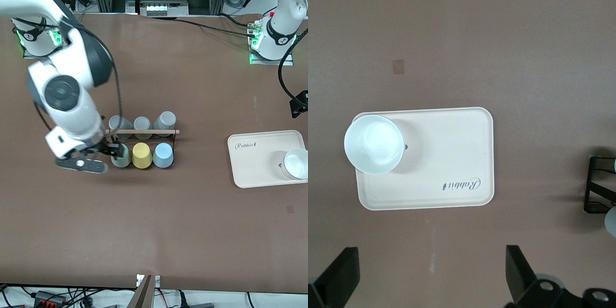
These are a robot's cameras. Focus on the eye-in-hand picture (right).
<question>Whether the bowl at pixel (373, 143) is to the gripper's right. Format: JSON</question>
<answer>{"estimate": false}</answer>
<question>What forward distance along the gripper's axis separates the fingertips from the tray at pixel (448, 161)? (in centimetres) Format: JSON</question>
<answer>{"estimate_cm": 39.8}</answer>
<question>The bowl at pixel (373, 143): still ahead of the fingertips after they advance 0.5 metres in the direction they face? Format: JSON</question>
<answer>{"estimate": false}</answer>
